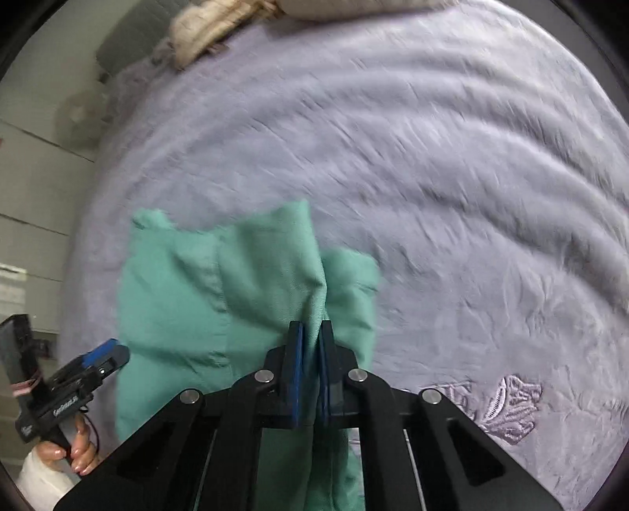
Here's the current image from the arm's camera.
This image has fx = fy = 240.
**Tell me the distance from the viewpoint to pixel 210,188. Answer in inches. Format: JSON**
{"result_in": 8.6}

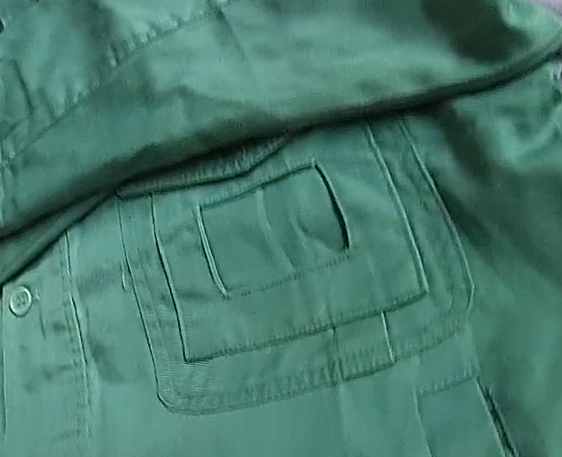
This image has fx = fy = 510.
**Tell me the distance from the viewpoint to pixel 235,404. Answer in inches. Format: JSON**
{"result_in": 6.7}

